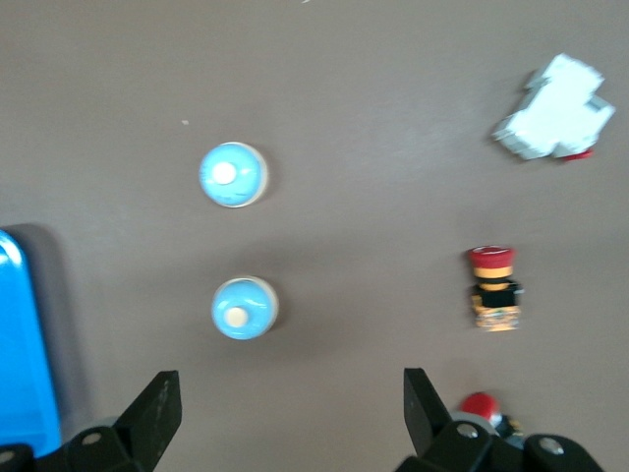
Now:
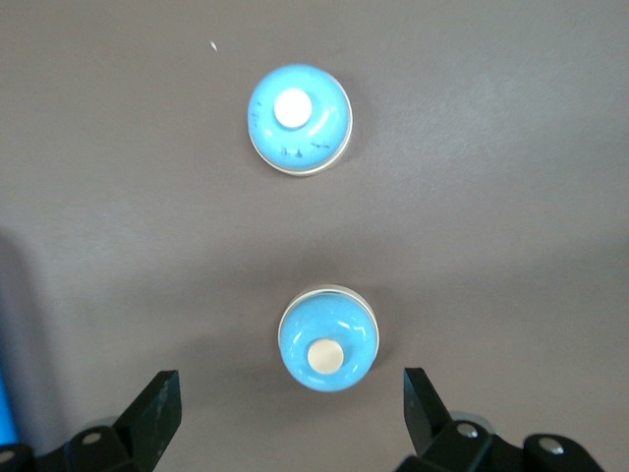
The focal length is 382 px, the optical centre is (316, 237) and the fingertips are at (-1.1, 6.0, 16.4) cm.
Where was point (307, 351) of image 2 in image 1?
[227, 314]
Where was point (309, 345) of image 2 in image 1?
[228, 311]
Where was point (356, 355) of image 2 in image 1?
[257, 318]
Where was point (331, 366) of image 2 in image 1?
[240, 323]
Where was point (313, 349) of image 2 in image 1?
[229, 314]
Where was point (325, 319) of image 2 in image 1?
[238, 297]
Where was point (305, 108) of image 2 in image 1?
[230, 174]
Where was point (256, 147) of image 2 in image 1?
[204, 191]
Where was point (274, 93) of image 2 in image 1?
[213, 163]
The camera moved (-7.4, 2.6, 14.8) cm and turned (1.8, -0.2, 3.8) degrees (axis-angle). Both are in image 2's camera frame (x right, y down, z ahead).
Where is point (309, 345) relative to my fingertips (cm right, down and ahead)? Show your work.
In image 1: (228, 311)
Lens distortion: small
With the camera's turn undone = (228, 311) rotated by (-1.8, 0.2, -3.8) degrees = (234, 329)
Disparity in x = 234 - 309 = -75 px
Pixels from centre = 234 - 316 = -82 px
Depth = (focal length * move right - pixels from centre * move ahead) / disparity = (382 * (-7.4) - (-82) * 14.8) / (-75) = (-2826.8 - (-1213.6)) / (-75) = -1613.2 / (-75) = 21.5 cm
Right of the camera = (x - centre x) * depth / focal length = (309 - 316) * 21.5 / 382 = -0.4 cm
Down from the camera = (y - centre y) * depth / focal length = (345 - 237) * 21.5 / 382 = 6.1 cm
Offset = (right, down, depth) - fingertips = (-0.4, 6.1, 21.5) - (-1.1, 6.0, 16.4) = (0.7, 0.1, 5.1) cm
Would the fingertips close on that exact spot? no
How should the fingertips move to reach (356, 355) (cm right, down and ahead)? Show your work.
In image 1: (257, 318)
Lens distortion: small
With the camera's turn undone = (257, 318) rotated by (-1.8, 0.2, -3.8) degrees = (264, 334)
Disparity in x = 264 - 356 = -92 px
Pixels from centre = 264 - 316 = -52 px
Depth = (focal length * move right - pixels from centre * move ahead) / disparity = (382 * (-7.4) - (-52) * 14.8) / (-92) = (-2826.8 - (-769.6)) / (-92) = -2057.2 / (-92) = 22.4 cm
Right of the camera = (x - centre x) * depth / focal length = (356 - 316) * 22.4 / 382 = 2.3 cm
Down from the camera = (y - centre y) * depth / focal length = (355 - 237) * 22.4 / 382 = 6.9 cm
Offset = (right, down, depth) - fingertips = (2.3, 6.9, 22.4) - (-1.1, 6.0, 16.4) = (3.4, 0.9, 6.0) cm
Would the fingertips close on that exact spot? no
